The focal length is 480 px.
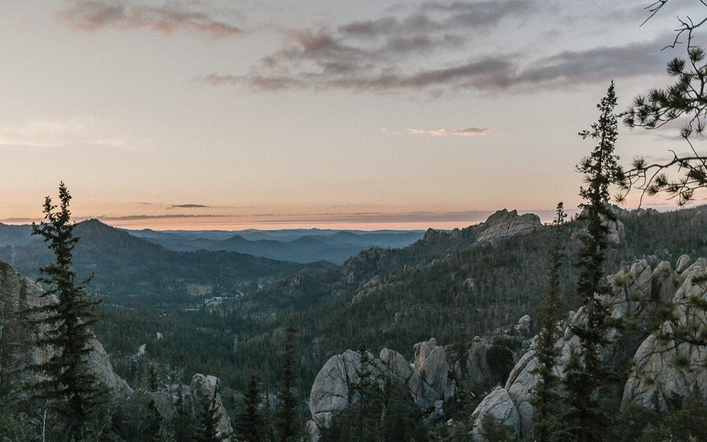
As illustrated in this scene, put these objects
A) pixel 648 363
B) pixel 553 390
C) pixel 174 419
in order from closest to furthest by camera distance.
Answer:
pixel 553 390 < pixel 174 419 < pixel 648 363

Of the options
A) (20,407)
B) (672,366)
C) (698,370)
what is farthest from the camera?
(20,407)

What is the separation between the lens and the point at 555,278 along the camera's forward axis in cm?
2905

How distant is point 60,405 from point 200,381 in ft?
136

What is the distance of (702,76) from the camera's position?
39.1 feet

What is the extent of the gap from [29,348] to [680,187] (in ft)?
161

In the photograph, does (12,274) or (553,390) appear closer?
(553,390)

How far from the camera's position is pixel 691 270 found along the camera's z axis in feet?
200

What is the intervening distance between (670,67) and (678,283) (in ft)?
215

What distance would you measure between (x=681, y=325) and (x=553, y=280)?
17.6 m

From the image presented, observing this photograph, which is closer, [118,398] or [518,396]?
[118,398]

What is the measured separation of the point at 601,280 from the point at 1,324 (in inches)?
1811

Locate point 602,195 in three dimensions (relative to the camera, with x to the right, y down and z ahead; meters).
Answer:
(11.80, -1.14, 25.02)

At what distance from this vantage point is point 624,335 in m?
17.0

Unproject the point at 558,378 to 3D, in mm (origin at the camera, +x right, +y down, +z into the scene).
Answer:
(10446, 8278, 26188)

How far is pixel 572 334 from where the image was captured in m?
26.6

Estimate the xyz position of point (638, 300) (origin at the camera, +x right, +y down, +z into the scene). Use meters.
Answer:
(6.37, 1.85, 11.75)

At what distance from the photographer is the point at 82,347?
22.7 meters

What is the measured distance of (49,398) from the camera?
70.9 feet

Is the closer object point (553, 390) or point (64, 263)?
point (64, 263)

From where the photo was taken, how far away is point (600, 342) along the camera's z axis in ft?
81.1

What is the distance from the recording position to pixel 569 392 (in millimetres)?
25543

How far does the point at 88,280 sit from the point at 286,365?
27.6 meters
